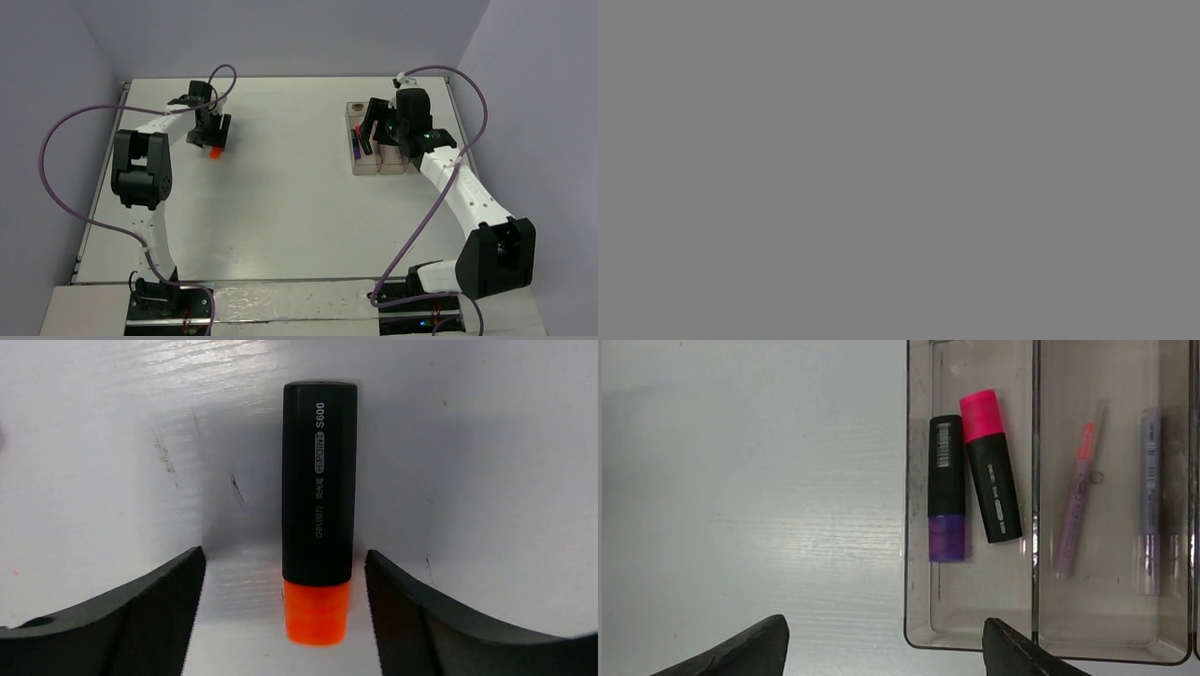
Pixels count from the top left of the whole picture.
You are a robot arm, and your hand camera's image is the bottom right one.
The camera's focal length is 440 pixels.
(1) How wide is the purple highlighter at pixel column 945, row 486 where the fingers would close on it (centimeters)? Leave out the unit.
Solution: 2.6
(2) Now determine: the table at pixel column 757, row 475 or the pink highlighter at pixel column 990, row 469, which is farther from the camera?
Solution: table
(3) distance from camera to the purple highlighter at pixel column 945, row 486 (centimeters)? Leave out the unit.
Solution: 31.2
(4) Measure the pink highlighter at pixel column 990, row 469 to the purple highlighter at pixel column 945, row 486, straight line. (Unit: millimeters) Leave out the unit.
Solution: 33
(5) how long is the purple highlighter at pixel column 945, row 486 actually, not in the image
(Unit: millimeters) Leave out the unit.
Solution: 106
